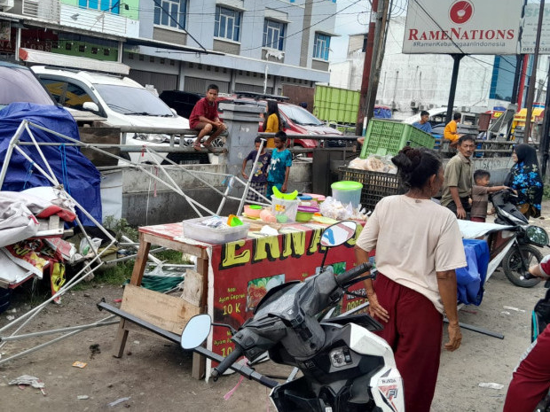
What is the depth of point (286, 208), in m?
5.289
